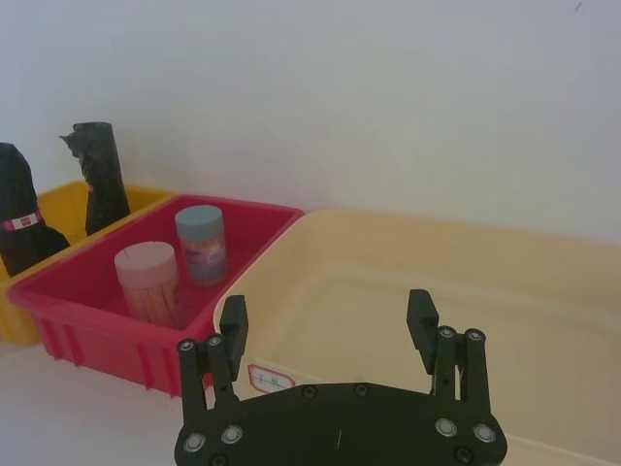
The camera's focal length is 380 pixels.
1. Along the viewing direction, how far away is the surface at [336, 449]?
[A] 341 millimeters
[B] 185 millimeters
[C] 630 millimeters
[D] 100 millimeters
D
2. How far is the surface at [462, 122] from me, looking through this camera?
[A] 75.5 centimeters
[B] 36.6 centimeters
B
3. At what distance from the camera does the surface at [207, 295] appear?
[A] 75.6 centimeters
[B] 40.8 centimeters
B
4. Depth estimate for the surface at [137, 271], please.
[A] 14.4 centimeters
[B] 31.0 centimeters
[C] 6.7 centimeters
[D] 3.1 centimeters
B
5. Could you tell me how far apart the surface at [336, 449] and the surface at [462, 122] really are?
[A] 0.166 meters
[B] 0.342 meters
B
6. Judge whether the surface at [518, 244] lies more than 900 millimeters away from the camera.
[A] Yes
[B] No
B
